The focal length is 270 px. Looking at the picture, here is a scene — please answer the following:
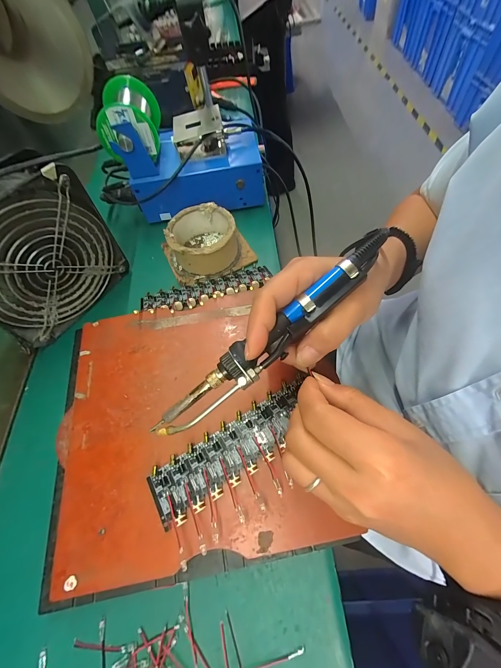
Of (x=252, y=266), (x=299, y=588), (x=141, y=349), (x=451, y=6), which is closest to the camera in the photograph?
(x=299, y=588)

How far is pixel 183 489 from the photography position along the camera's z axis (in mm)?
211

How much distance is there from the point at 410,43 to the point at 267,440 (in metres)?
2.875

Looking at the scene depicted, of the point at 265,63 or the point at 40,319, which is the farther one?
the point at 265,63

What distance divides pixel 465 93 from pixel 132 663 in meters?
2.389

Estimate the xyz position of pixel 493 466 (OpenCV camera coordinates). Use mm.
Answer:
(166, 91, 185)

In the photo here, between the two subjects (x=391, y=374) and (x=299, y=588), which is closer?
(x=299, y=588)

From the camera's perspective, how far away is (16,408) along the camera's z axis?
11.49 inches

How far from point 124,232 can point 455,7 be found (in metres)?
2.305

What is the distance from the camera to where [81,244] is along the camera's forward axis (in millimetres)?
296

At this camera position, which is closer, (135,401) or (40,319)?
(135,401)

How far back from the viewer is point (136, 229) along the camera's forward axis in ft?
1.386

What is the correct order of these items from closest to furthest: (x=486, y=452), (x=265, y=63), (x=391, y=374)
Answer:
(x=486, y=452) → (x=391, y=374) → (x=265, y=63)

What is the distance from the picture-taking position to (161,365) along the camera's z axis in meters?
0.267

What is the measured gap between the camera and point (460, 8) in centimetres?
141.9

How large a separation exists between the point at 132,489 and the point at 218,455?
73 millimetres

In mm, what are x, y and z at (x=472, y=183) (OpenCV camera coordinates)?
(157, -107, 193)

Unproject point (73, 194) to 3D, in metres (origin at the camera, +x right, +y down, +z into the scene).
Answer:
(-0.176, -0.138, 0.270)

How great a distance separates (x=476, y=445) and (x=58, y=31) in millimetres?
770

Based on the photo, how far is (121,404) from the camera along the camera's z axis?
251mm

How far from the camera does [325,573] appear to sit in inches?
8.35

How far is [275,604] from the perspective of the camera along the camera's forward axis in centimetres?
20.6

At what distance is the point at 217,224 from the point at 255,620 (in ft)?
1.342
